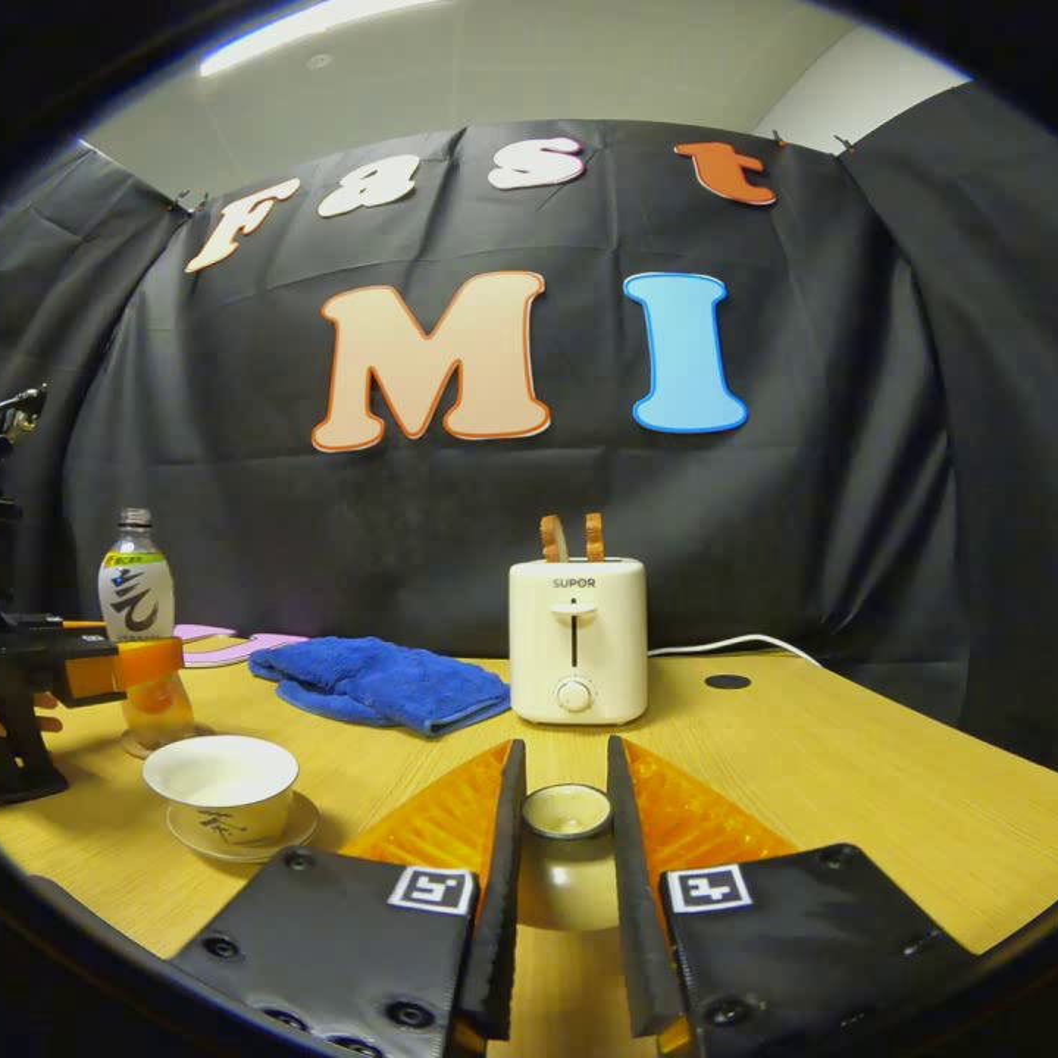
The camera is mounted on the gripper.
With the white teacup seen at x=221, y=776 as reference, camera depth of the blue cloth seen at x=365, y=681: farther.
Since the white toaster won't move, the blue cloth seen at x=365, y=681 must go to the right in the image to meet it.
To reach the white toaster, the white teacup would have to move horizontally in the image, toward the right.
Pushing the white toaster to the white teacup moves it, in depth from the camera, closer
